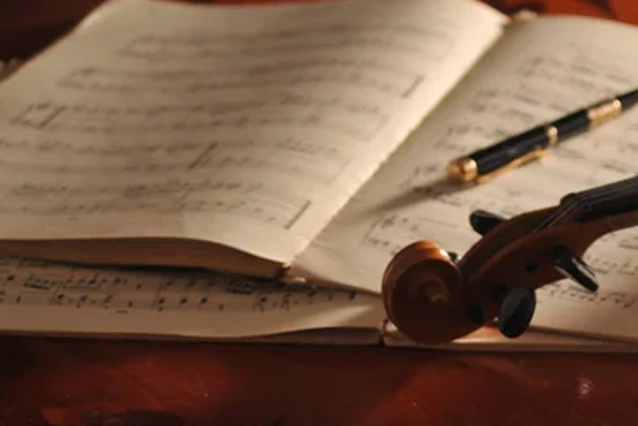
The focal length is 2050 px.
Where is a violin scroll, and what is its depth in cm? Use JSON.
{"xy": [486, 276], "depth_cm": 90.2}
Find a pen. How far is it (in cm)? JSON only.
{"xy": [541, 138], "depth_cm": 104.7}
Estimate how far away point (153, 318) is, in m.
0.94
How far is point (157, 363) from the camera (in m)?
0.92
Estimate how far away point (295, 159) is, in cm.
102.9
